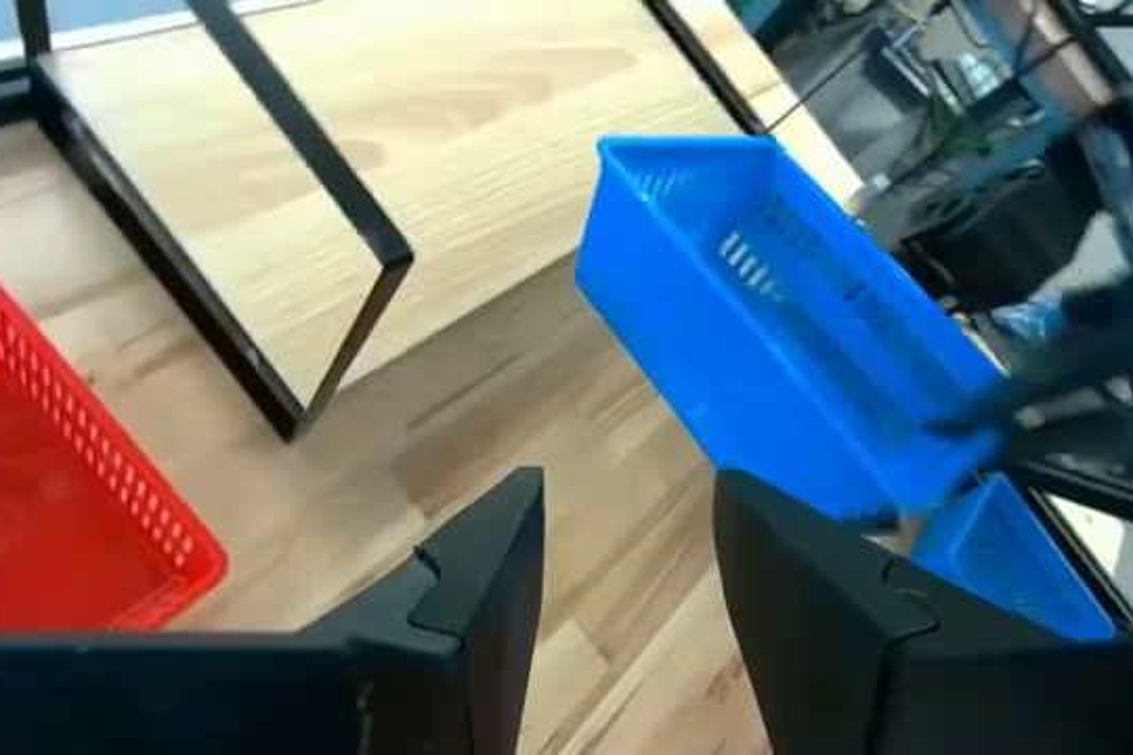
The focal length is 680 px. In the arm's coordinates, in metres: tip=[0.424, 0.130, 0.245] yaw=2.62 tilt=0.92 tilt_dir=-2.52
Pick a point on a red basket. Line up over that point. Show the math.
Red basket: at (59, 544)
Where the gripper would land: (342, 643)
Gap right in the picture ≈ -0.119 m
Gap up in the picture ≈ 0.032 m
Picture right, in the arm's axes = (cos(yaw), sin(yaw)) = (cos(2.62), sin(2.62)) = (-0.867, 0.498)
Picture up, in the arm's axes = (-sin(yaw), cos(yaw)) = (-0.498, -0.867)
Move = gap right × picture right + gap up × picture up = -0.119 × (-0.867, 0.498) + 0.032 × (-0.498, -0.867) = (0.087, -0.087) m
Goal = tip + move = (0.424, 0.130) + (0.087, -0.087) = (0.511, 0.043) m
Length of the move = √(0.087² + (-0.087)²) = 0.123 m
Lined up already (within 0.02 m)? 0.123 ≥ 0.02, so no
